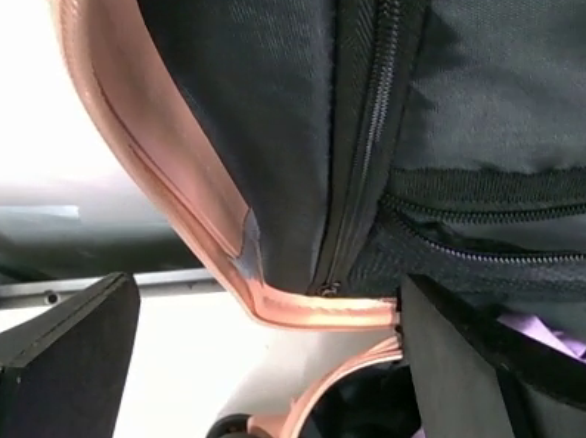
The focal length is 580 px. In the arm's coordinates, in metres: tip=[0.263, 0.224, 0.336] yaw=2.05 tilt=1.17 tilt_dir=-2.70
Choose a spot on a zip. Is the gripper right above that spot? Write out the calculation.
Zip: at (350, 221)
Where the gripper would land: (249, 354)
Offset right in the image ~ 0.029 m
Offset up in the image ~ 0.027 m
Image right, in the arm's axes = (cos(yaw), sin(yaw)) = (cos(2.05), sin(2.05)) = (-0.461, 0.887)
Image up, in the arm's axes = (-sin(yaw), cos(yaw)) = (-0.887, -0.461)
Move = offset right * image right + offset up * image up = 0.029 * (-0.461, 0.887) + 0.027 * (-0.887, -0.461) = (-0.037, 0.013) m
Goal = tip + move = (0.263, 0.224) + (-0.037, 0.013) = (0.226, 0.237) m
Distance to move = sqrt((-0.037)**2 + 0.013**2) = 0.039 m
Lined up (within 0.02 m)? 0.039 >= 0.02, so no
